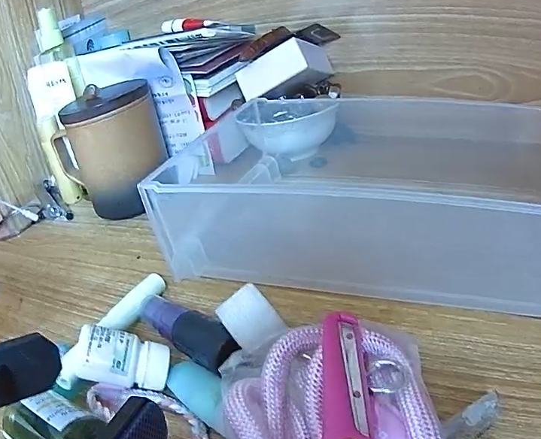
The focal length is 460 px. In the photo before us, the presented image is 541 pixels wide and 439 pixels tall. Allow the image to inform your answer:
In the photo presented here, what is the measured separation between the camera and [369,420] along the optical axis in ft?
0.488

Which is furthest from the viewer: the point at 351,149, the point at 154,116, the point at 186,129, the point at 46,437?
the point at 186,129

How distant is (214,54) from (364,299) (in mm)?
288

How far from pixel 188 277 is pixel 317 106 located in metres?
0.173

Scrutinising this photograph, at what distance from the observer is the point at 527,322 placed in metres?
0.223

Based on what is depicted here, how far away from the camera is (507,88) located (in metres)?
0.398

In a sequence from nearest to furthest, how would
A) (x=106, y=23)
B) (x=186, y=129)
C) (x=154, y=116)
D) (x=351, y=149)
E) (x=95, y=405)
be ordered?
(x=95, y=405) → (x=351, y=149) → (x=154, y=116) → (x=186, y=129) → (x=106, y=23)

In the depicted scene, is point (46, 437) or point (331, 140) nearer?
point (46, 437)

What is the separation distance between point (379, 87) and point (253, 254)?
10.44 inches

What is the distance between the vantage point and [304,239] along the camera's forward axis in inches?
10.26

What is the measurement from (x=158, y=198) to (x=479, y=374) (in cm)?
21.2

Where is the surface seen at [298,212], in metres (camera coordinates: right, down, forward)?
(0.015, -0.004, 0.250)

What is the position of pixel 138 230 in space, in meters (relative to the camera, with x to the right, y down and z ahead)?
(-0.119, 0.008, 0.409)

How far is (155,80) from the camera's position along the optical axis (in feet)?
1.407

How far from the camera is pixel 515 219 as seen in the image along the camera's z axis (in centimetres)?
19.6

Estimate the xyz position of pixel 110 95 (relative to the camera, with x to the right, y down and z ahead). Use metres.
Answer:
(-0.146, -0.112, 0.393)

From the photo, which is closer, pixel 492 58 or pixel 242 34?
pixel 492 58

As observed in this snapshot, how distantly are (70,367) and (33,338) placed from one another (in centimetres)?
12.1

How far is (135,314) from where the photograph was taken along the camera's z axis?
0.932 ft

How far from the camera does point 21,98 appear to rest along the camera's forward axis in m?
0.517

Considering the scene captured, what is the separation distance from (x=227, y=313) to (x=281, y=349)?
0.170 feet

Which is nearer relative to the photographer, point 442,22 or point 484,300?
point 484,300

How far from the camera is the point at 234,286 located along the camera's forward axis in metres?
0.308
